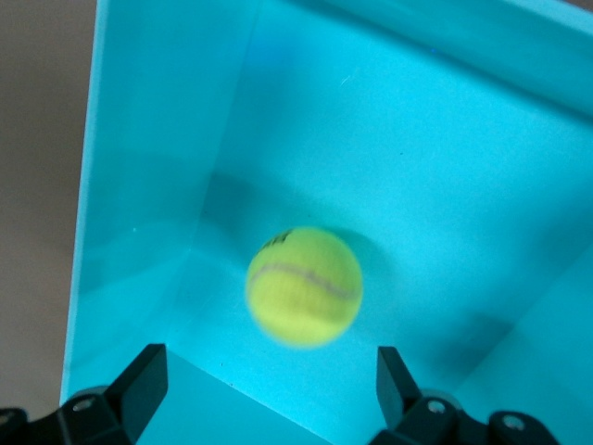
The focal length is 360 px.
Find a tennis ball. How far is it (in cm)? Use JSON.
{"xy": [303, 275], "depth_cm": 19.1}
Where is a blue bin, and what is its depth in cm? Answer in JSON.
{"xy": [421, 129], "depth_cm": 19.1}
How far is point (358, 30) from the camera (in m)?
0.181
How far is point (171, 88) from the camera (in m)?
0.162
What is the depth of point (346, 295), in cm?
20.0
